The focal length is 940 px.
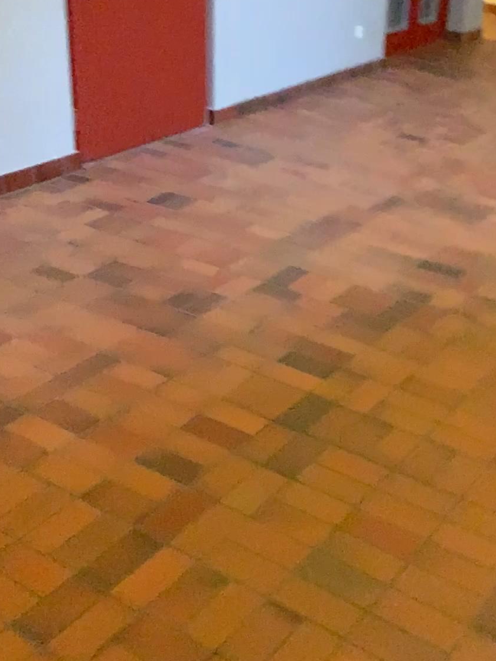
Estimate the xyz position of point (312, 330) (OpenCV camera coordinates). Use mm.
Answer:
(229, -1, 3336)

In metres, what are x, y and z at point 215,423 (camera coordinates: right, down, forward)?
(-0.10, 0.27, 2.81)

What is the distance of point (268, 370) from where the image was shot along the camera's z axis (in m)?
3.09

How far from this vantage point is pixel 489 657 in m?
2.02

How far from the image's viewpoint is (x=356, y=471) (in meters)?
2.60

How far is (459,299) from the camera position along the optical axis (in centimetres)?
357

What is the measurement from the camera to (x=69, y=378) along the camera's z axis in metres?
3.02

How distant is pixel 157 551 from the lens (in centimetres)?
231

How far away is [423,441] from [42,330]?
4.58ft

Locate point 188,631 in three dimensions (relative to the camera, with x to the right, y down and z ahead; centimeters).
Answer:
(-13, 65, 208)

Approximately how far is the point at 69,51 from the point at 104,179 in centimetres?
71

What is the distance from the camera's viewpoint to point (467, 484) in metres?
2.55

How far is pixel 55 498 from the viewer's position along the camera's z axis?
2.48 m

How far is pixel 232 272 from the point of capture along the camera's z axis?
378 centimetres
